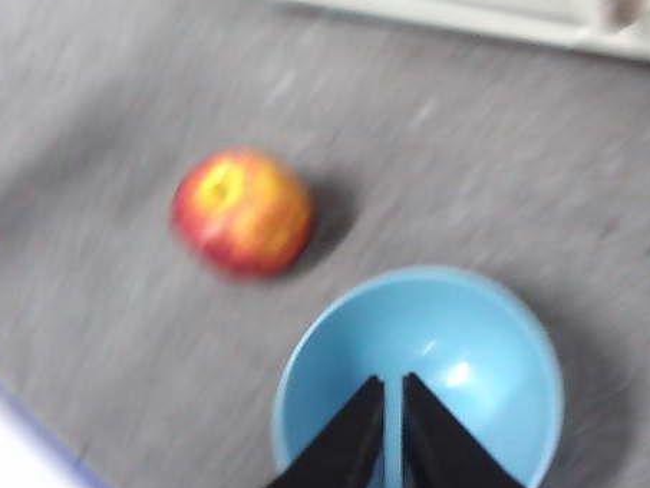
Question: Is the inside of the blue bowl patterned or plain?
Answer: Plain, with shiny highlights

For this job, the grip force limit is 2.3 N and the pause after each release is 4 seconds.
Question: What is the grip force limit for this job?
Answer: The grip force limit is 2.3 N.

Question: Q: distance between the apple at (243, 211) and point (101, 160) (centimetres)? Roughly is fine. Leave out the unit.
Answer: 22

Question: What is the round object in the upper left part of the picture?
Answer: A red and yellow fruit

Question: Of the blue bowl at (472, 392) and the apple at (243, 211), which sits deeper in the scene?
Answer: apple

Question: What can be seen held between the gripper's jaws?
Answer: Nothing visible

